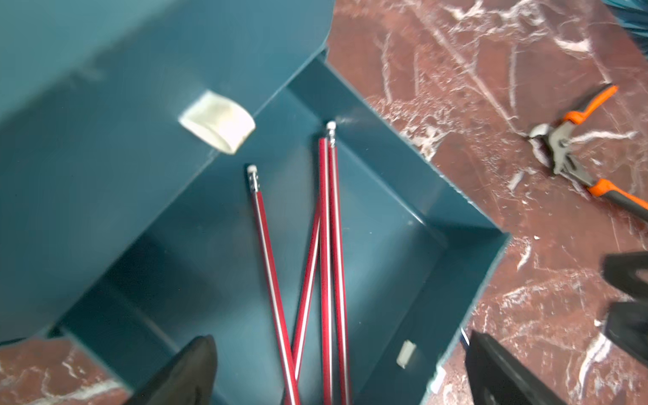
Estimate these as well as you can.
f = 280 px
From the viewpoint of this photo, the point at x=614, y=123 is 0.38 m away.
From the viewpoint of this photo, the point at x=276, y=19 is 0.11 m away.
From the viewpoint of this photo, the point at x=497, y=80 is 0.38 m away.
